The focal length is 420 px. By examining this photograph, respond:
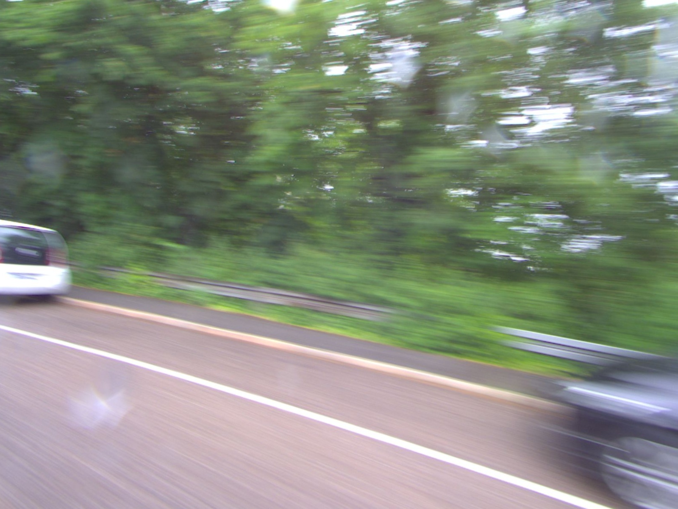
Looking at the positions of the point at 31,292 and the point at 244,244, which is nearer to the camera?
the point at 31,292

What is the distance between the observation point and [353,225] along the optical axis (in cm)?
1464

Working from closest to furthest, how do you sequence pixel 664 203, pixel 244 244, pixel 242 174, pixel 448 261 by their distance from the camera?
1. pixel 664 203
2. pixel 448 261
3. pixel 242 174
4. pixel 244 244

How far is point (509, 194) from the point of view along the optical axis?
26.4ft

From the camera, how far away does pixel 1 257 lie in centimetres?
728

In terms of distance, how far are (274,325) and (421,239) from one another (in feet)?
14.9

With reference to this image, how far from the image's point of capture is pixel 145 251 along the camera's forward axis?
1148 centimetres

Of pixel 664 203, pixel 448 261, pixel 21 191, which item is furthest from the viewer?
pixel 21 191

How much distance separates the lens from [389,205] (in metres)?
10.9

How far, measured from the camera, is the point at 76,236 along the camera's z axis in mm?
15929

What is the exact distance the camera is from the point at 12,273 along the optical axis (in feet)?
23.8

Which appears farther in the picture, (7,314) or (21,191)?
(21,191)

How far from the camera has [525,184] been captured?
7754 mm

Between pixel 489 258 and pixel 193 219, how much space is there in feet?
34.3

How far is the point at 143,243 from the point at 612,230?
11361 mm

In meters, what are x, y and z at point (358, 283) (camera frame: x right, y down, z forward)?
(0.38, 0.55, 8.03)

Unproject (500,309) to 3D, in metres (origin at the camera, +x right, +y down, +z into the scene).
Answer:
(2.70, 0.88, 6.88)

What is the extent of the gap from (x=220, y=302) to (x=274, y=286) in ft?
4.13

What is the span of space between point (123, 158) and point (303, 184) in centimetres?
560

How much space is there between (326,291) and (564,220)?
4.87 meters

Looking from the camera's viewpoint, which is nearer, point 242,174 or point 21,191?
point 242,174

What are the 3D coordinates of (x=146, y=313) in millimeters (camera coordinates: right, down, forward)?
(-3492, 1040, 7710)

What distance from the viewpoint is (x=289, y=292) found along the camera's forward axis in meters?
8.69
